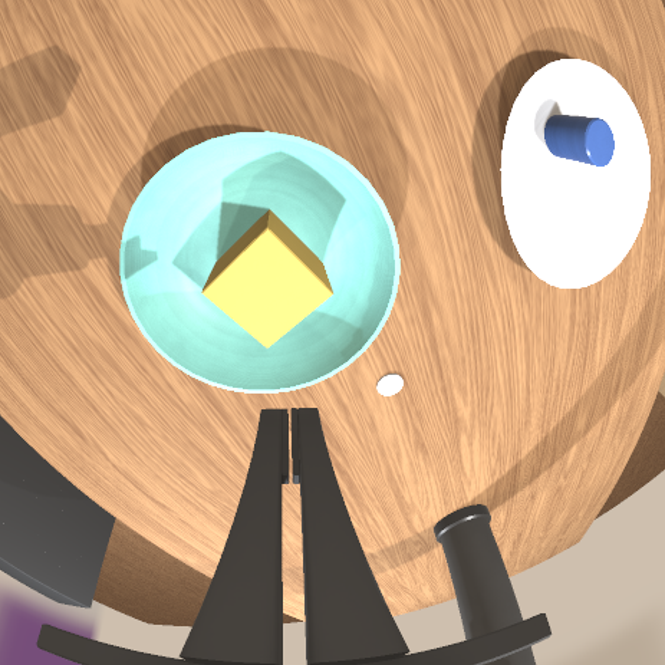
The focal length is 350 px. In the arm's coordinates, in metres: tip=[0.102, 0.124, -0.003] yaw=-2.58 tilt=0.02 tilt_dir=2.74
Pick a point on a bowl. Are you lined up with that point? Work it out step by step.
Bowl: pixel (216, 217)
Going straight down, the gripper lands at: (284, 291)
Offset right in the image ≈ -0.040 m
Offset up in the image ≈ 0.030 m
Image right, in the arm's axes = (cos(yaw), sin(yaw)) = (cos(-2.58), sin(-2.58)) = (-0.846, -0.533)
Image up, in the arm's axes = (-sin(yaw), cos(yaw)) = (0.533, -0.846)
Move = offset right · image right + offset up · image up = -0.040 · (-0.846, -0.533) + 0.030 · (0.533, -0.846) = (0.050, -0.004) m
New position = tip + move = (0.102, 0.124) + (0.050, -0.004) = (0.152, 0.120) m
Distance to move = √(0.050² + (-0.004)²) = 0.050 m
Lined up (within 0.02 m)? 0.050 ≥ 0.02, so no
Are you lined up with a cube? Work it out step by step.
Cube: pixel (267, 280)
Going straight down, the gripper lands at: (284, 291)
Offset right in the image ≈ -0.008 m
Offset up in the image ≈ 0.006 m
Image right, in the arm's axes = (cos(yaw), sin(yaw)) = (cos(-2.58), sin(-2.58)) = (-0.846, -0.533)
Image up, in the arm's axes = (-sin(yaw), cos(yaw)) = (0.533, -0.846)
Move = offset right · image right + offset up · image up = -0.008 · (-0.846, -0.533) + 0.006 · (0.533, -0.846) = (0.010, -0.001) m
New position = tip + move = (0.102, 0.124) + (0.010, -0.001) = (0.112, 0.123) m
Distance to move = √(0.010² + (-0.001)²) = 0.010 m
Lined up (within 0.02 m)? 0.010 < 0.02, so yes
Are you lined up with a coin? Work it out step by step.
Coin: pixel (389, 384)
Going straight down, the gripper lands at: (284, 291)
Offset right in the image ≈ 0.086 m
Offset up in the image ≈ -0.108 m
Image right, in the arm's axes = (cos(yaw), sin(yaw)) = (cos(-2.58), sin(-2.58)) = (-0.846, -0.533)
Image up, in the arm's axes = (-sin(yaw), cos(yaw)) = (0.533, -0.846)
Move = offset right · image right + offset up · image up = 0.086 · (-0.846, -0.533) + (-0.108) · (0.533, -0.846) = (-0.130, 0.046) m
New position = tip + move = (0.102, 0.124) + (-0.130, 0.046) = (-0.028, 0.170) m
Distance to move = √((-0.130)² + 0.046²) = 0.138 m
Lined up (within 0.02 m)? 0.138 ≥ 0.02, so no
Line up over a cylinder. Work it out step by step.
Cylinder: pixel (580, 140)
Going straight down, the gripper lands at: (284, 291)
Offset right in the image ≈ 0.183 m
Offset up in the image ≈ 0.101 m
Image right, in the arm's axes = (cos(yaw), sin(yaw)) = (cos(-2.58), sin(-2.58)) = (-0.846, -0.533)
Image up, in the arm's axes = (-sin(yaw), cos(yaw)) = (0.533, -0.846)
Move = offset right · image right + offset up · image up = 0.183 · (-0.846, -0.533) + 0.101 · (0.533, -0.846) = (-0.101, -0.183) m
New position = tip + move = (0.102, 0.124) + (-0.101, -0.183) = (0.001, -0.059) m
Distance to move = √((-0.101)² + (-0.183)²) = 0.209 m
Lined up already (within 0.02 m)? 0.209 ≥ 0.02, so no
